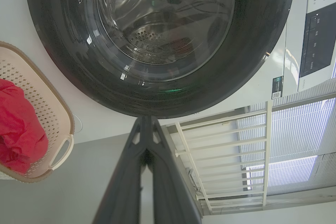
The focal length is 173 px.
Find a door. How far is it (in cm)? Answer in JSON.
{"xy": [61, 57], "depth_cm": 38.3}
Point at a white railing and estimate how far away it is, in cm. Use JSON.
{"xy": [268, 153], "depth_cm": 191.8}
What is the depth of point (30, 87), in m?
0.462
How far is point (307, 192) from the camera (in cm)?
244.7
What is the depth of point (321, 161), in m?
2.005
